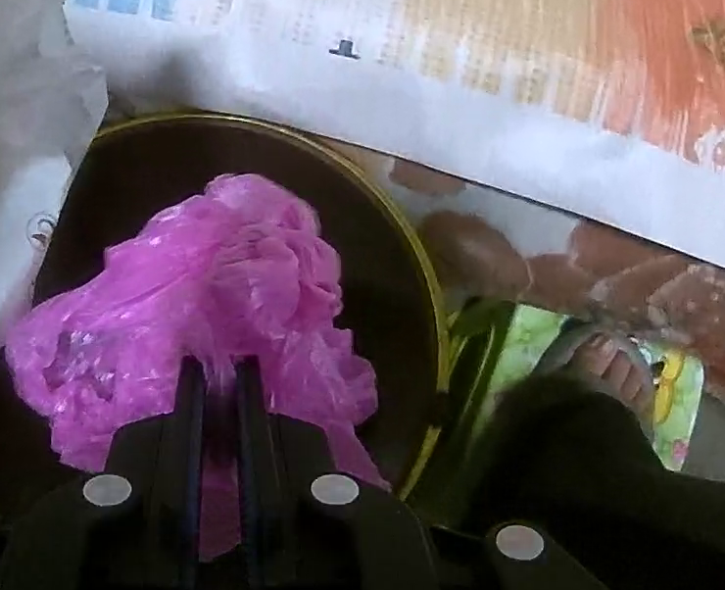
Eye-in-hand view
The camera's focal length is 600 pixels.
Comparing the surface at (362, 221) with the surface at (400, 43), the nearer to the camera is the surface at (400, 43).
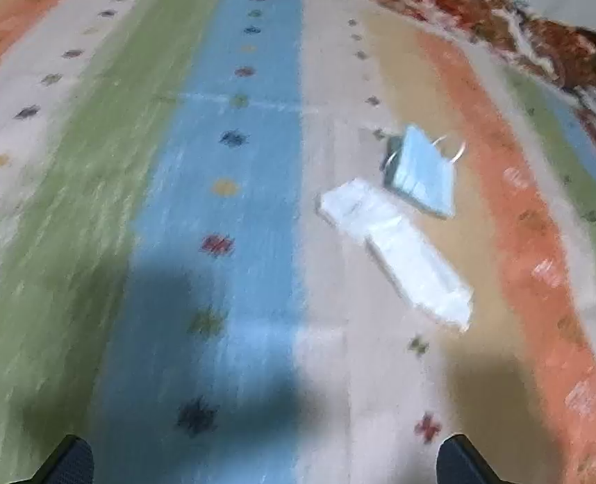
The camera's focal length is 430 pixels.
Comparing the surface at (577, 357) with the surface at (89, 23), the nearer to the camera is the surface at (577, 357).
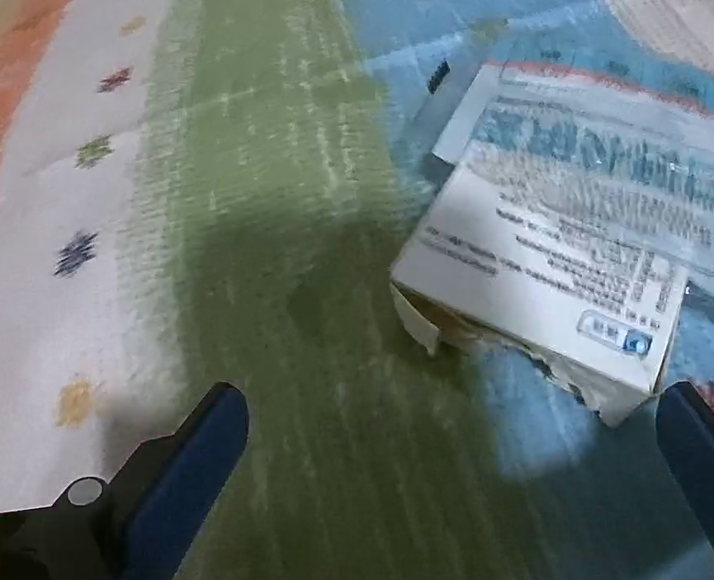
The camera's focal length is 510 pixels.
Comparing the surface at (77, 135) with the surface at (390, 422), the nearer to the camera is the surface at (390, 422).
